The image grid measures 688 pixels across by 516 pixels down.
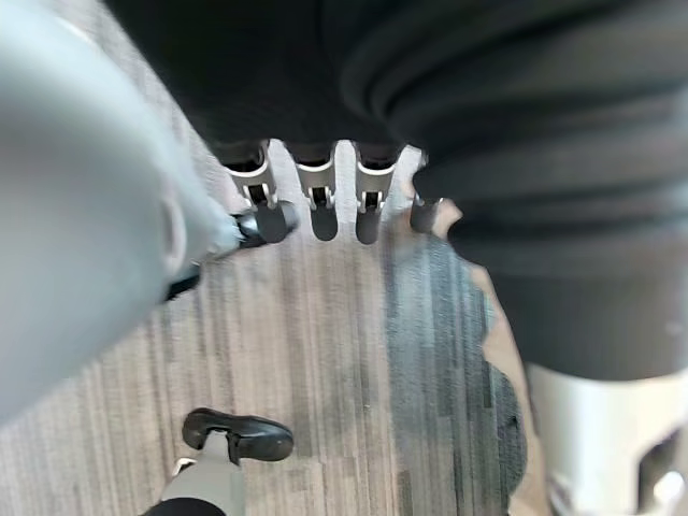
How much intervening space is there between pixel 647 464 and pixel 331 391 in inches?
20.80

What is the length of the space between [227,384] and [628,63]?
0.618m

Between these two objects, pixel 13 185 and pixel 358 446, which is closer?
pixel 13 185

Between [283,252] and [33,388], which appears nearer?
[33,388]

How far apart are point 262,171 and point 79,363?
0.468 ft

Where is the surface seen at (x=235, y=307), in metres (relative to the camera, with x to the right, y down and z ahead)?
(-0.200, 0.068, 0.554)

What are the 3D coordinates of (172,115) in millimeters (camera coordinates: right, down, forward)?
(-295, -249, 531)

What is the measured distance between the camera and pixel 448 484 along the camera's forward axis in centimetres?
62.9

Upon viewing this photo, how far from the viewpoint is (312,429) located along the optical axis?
0.586 metres

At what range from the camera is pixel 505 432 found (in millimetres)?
643

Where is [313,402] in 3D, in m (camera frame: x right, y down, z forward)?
(-0.071, 0.241, 0.583)

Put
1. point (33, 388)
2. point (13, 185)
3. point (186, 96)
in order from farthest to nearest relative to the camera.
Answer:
1. point (33, 388)
2. point (13, 185)
3. point (186, 96)

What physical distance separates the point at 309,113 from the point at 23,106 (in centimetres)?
10.9

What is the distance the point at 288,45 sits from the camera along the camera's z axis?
6.2cm

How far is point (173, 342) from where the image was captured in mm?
542

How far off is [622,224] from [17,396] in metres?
0.212

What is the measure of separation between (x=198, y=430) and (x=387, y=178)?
1.818 feet

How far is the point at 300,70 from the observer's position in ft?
0.221

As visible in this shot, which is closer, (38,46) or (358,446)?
(38,46)

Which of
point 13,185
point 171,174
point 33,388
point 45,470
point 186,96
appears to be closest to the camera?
point 186,96

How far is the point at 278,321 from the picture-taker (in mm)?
567

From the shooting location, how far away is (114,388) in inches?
20.92

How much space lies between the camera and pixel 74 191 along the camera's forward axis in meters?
0.132
